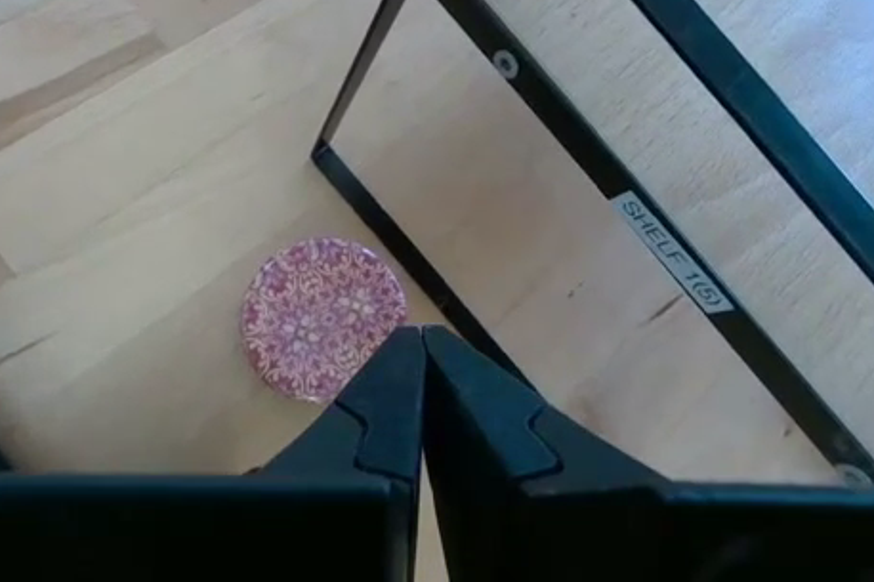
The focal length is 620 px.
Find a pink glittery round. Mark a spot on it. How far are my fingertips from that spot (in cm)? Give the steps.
Where the fingertips would meet: at (416, 352), depth ≈ 11.0 cm
Pink glittery round: at (325, 308), depth ≈ 22.7 cm
Ahead = object depth - fingertip depth = 22.7 - 11.0 = 11.7 cm
Right of the fingertips ≈ -2.2 cm
Down from the fingertips ≈ 0.4 cm
Straight-line distance = sqrt(ahead^2 + right^2 + down^2) = sqrt(11.7^2 + (-2.2)^2 + 0.4^2) = 11.9 cm
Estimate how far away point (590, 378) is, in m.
0.289
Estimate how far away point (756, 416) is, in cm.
30.5
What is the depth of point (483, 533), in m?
0.067
